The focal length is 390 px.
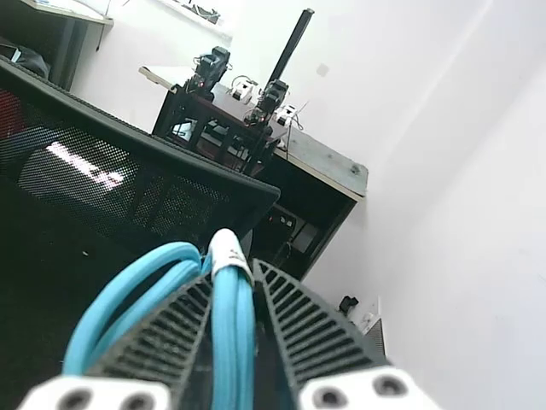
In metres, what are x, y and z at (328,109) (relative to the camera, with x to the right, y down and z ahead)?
(0.325, -0.490, 2.082)

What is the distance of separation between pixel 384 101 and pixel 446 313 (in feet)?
3.81

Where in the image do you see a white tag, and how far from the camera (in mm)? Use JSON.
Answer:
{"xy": [225, 248], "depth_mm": 123}

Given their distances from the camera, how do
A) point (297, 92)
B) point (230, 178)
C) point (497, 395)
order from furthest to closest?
point (297, 92) → point (497, 395) → point (230, 178)

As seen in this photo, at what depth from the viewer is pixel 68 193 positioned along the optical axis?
0.60 m

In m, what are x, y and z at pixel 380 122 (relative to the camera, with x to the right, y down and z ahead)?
(0.593, -0.413, 2.045)

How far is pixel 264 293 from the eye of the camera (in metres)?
0.11

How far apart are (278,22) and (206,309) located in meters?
2.11

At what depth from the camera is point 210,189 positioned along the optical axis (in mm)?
559

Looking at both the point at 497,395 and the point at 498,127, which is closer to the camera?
the point at 497,395

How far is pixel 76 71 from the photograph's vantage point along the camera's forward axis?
2348 mm

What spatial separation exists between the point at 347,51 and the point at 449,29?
1.562 feet

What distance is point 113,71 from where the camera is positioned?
7.536 feet

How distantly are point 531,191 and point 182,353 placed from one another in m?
1.31

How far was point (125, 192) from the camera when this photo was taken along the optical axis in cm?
58.7

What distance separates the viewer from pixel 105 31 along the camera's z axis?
2.23 meters

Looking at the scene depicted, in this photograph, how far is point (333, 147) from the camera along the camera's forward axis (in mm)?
2143

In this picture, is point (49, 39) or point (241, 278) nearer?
point (241, 278)
